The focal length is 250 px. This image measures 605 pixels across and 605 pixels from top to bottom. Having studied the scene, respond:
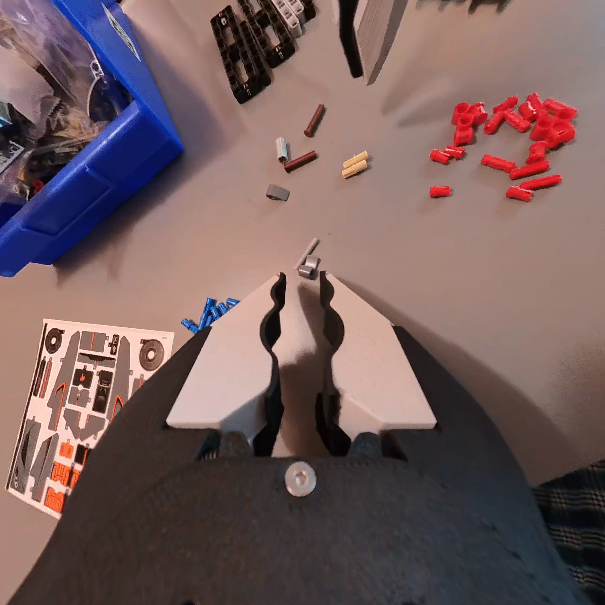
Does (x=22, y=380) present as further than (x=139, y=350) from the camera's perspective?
Yes

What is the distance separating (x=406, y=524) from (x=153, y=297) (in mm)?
217

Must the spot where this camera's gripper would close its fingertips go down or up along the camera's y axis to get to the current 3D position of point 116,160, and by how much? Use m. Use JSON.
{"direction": "up", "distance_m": 0.090}

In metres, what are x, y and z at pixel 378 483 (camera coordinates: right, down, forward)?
(0.015, 0.035, 0.048)

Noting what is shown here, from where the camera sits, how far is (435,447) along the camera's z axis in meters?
0.06

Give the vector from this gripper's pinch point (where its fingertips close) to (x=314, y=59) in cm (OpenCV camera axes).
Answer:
(0.9, -17.0, 4.2)

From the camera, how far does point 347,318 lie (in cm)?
9.8

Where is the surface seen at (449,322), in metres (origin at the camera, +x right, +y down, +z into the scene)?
(0.076, 0.011, 0.131)

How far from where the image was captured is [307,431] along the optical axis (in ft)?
0.48

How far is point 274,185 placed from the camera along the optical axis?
0.583 feet

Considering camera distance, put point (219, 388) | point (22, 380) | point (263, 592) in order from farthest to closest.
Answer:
point (22, 380), point (219, 388), point (263, 592)

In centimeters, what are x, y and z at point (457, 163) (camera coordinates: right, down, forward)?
(8.8, -7.9, 14.4)

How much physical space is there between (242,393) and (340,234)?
121 mm

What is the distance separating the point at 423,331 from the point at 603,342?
70mm

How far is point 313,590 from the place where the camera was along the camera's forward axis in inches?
1.46

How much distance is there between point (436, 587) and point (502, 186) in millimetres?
166

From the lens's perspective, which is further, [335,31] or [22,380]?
[22,380]

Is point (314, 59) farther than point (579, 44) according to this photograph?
Yes

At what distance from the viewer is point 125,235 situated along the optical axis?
0.759ft

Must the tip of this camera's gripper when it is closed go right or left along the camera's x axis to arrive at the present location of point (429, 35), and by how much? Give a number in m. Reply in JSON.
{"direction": "right", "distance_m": 0.082}

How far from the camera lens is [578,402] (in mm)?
109

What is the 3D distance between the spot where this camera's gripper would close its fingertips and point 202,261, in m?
0.09

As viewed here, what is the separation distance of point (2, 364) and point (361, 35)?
0.41 meters

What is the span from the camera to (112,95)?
0.594 feet

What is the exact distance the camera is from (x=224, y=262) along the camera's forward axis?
0.19 metres

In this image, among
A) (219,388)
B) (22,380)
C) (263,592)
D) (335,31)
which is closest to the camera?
(263,592)

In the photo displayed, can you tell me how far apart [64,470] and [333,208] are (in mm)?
290
